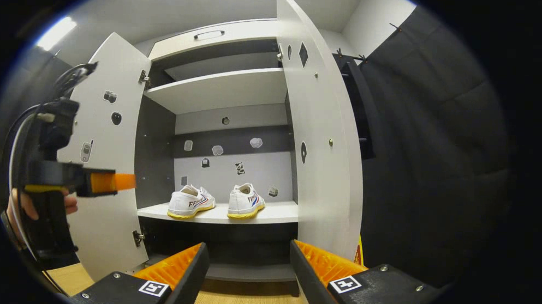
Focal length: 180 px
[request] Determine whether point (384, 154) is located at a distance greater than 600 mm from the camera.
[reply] yes
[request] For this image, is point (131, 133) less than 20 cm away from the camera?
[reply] no
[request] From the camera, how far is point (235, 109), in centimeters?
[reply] approximately 72.4 cm
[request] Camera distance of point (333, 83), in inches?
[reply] approximately 6.4 in
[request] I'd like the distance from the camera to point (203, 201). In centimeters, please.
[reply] approximately 45.7 cm
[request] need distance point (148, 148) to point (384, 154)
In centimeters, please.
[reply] approximately 113.2 cm
